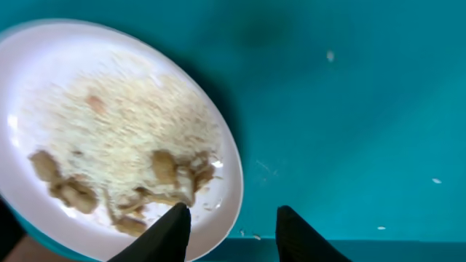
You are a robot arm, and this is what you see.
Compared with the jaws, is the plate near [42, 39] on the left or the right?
Left, no doubt.
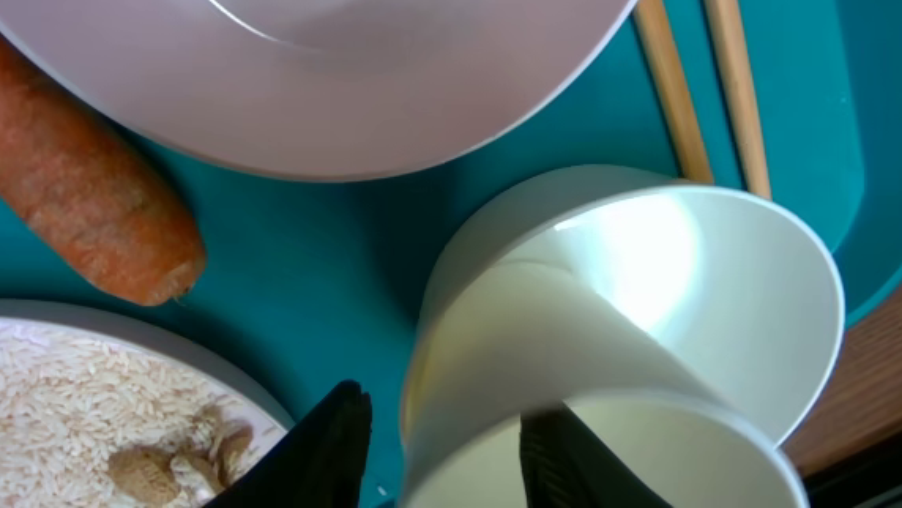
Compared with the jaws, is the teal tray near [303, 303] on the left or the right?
Left, no doubt.
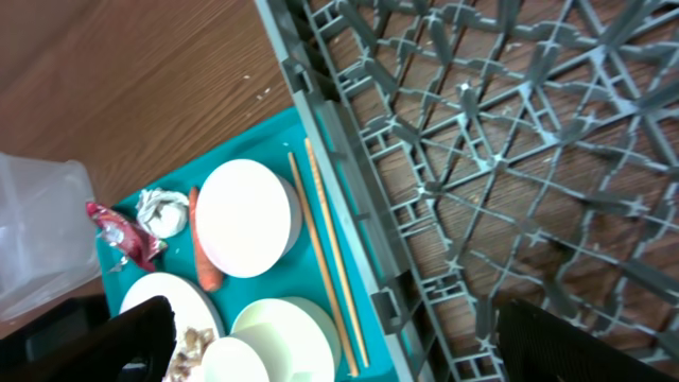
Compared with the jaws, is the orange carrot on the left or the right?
Left, no doubt.
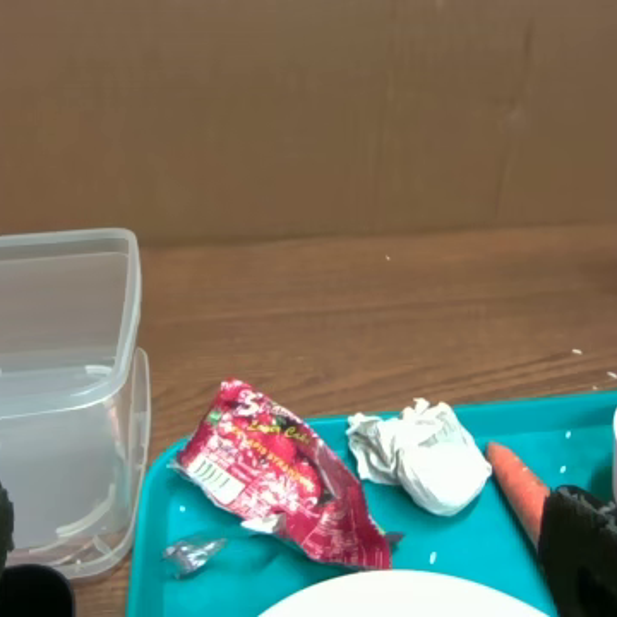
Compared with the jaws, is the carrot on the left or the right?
Right, no doubt.
